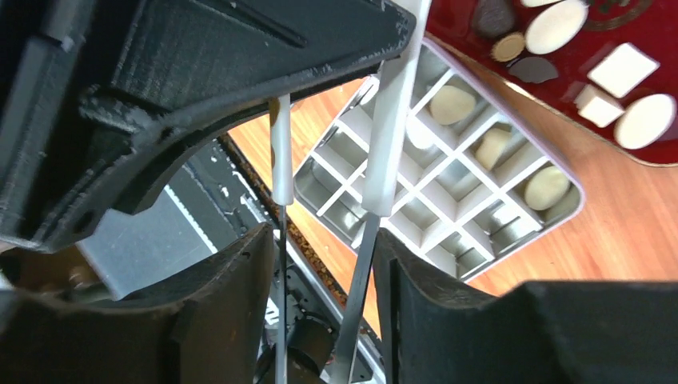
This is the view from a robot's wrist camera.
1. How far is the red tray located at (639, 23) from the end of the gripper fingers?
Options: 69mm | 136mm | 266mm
266mm
